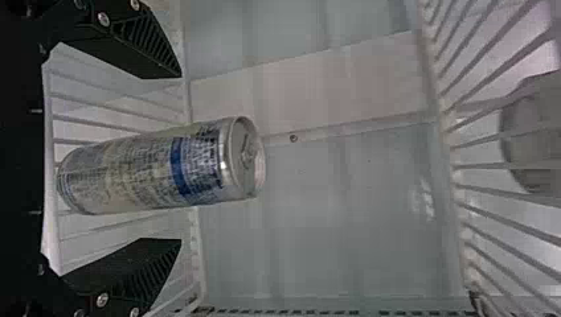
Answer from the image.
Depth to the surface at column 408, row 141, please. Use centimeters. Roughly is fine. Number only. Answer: 30
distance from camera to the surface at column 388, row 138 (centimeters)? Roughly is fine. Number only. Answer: 31
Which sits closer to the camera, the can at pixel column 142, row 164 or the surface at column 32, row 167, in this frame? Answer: surface at column 32, row 167
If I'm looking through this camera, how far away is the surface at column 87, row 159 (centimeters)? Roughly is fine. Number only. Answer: 19
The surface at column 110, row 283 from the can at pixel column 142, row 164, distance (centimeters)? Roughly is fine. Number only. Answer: 7
